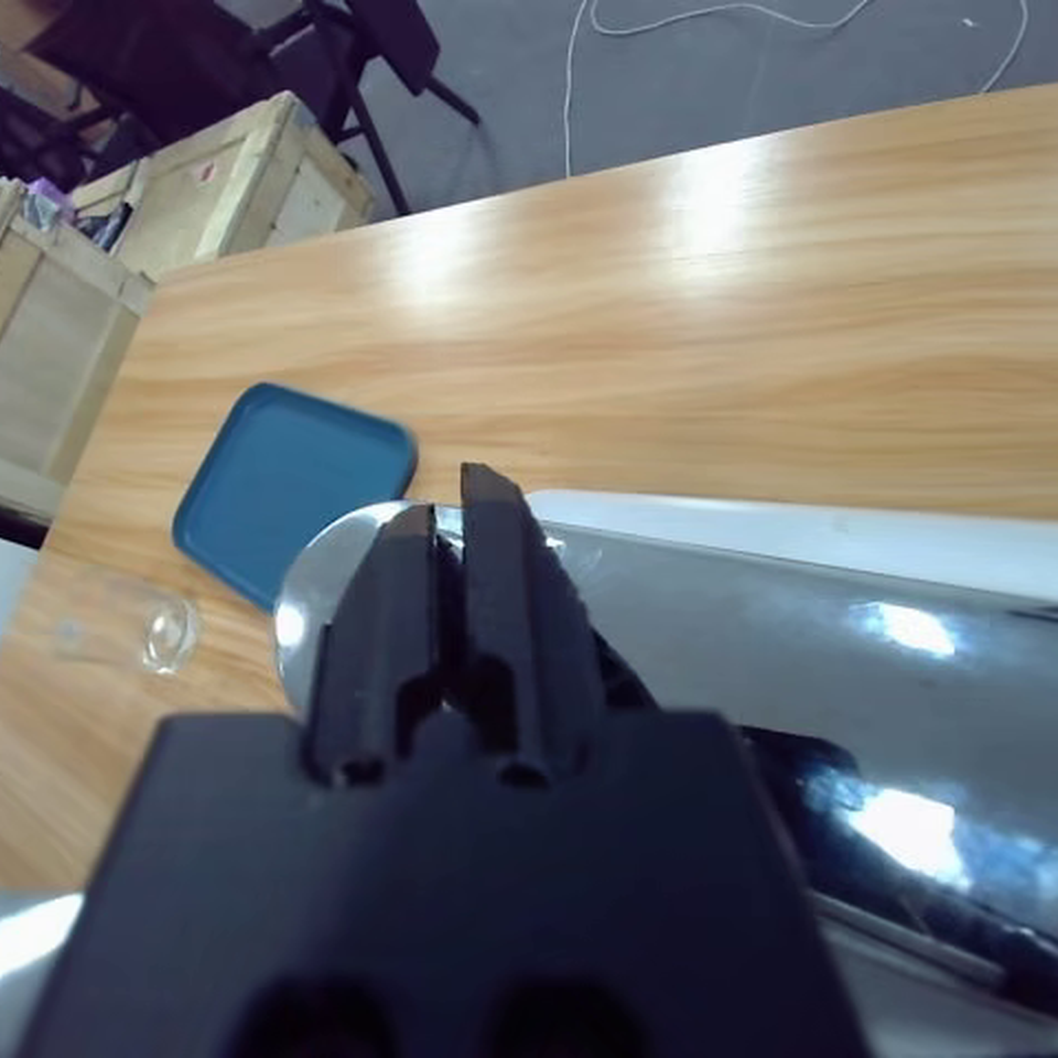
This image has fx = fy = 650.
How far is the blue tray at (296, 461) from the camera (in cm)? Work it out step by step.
Actual span ~ 16.6 cm
Edges: (238, 589), (343, 405)
Apparent span = sqrt((343 - 238)**2 + (589 - 405)**2) = 212 px
Distance = focal length * actual span / apparent span = 650 * 16.6 / 212 = 50.9 cm
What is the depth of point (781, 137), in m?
0.383
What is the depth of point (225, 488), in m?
0.566
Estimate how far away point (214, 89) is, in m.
1.549
